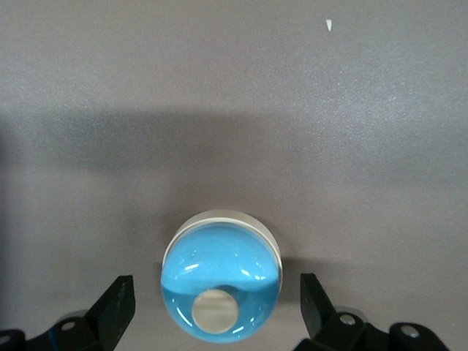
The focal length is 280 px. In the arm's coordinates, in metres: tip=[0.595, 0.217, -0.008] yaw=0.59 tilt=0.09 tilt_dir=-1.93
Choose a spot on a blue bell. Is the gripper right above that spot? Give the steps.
Blue bell: at (221, 281)
Going straight down, the gripper lands at: (217, 279)
Error right in the image ~ 0.007 m
Error up in the image ~ 0.023 m
Image right, in the arm's axes = (cos(yaw), sin(yaw)) = (cos(0.59), sin(0.59)) = (0.831, 0.556)
Image up, in the arm's axes = (-sin(yaw), cos(yaw)) = (-0.556, 0.831)
Move = error right * image right + error up * image up = 0.007 * (0.831, 0.556) + 0.023 * (-0.556, 0.831) = (-0.007, 0.023) m
New position = tip + move = (0.595, 0.217) + (-0.007, 0.023) = (0.588, 0.240) m
Distance to move = sqrt((-0.007)**2 + 0.023**2) = 0.024 m
Lined up (within 0.02 m)? 0.024 >= 0.02, so no
